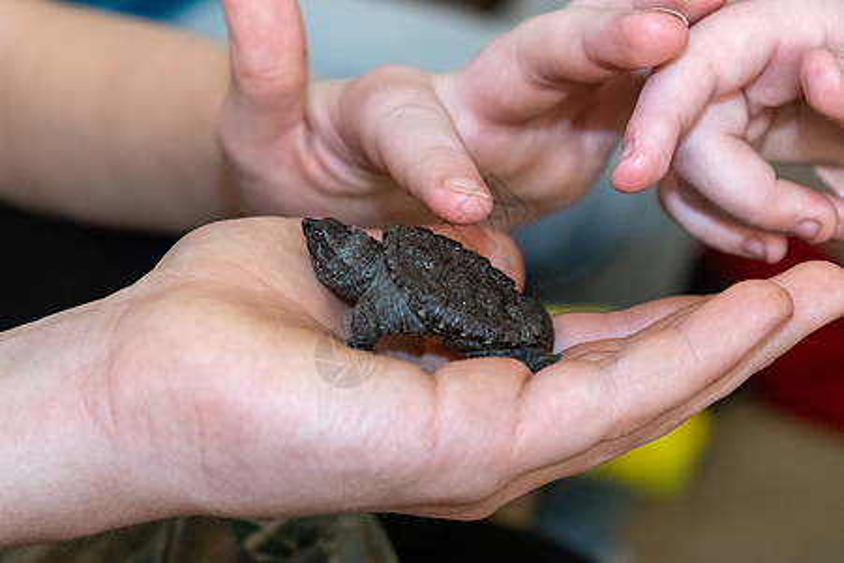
**Question:** depth of the dark turtle shell
Answer in cm.
**Answer:** 23.4 centimeters

**Question:** I want the one farther from the camera, pixel (117, 451) or the baby turtle.
**Answer:** the baby turtle

**Question:** how far away is pixel (788, 34) from the camera in this shot
Answer in cm.
**Answer:** 25.2 centimeters

**Question:** How far is the baby turtle seen at (428, 291) to the dark turtle shell seen at (462, 293)? Answer in cm.
**Answer:** 0.7 centimeters

**Question:** Along the viewing direction, how far away is pixel (567, 45)? Answer in cm.
**Answer:** 24.9 centimeters

**Question:** i need the depth for pixel (4, 134)
Answer in cm.
**Answer:** 31.6 centimeters

